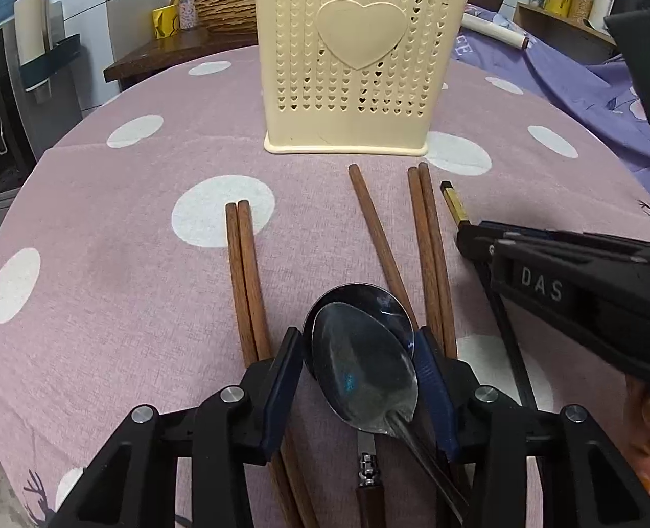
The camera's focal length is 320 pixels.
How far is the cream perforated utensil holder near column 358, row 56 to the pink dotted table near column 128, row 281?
19.6 centimetres
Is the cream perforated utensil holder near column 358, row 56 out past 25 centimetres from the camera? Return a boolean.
False
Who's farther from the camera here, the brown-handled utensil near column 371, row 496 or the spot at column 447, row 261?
The spot at column 447, row 261
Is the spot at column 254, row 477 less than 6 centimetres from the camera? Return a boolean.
False
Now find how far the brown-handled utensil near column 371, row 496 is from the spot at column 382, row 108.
22.9 centimetres
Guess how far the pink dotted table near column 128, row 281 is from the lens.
15.6 centimetres
